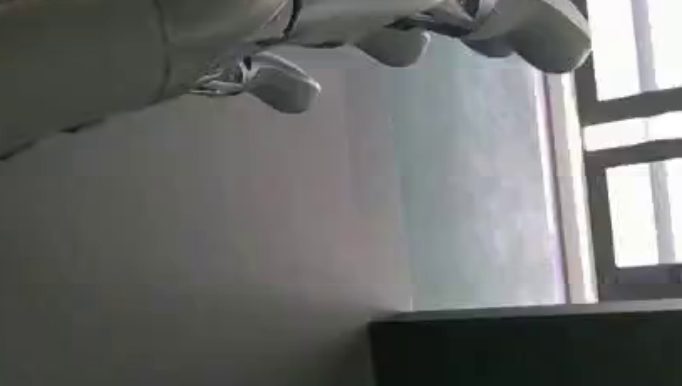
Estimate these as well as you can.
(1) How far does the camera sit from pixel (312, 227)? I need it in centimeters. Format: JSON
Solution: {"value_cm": 28.2}
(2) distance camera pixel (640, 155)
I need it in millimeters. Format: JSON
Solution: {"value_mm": 1150}
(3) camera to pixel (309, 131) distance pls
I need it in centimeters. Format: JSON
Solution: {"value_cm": 29.1}
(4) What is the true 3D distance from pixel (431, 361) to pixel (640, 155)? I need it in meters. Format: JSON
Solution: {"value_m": 0.997}
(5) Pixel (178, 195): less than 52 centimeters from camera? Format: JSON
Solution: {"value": true}
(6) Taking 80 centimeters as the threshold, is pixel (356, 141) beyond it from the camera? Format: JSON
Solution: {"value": false}
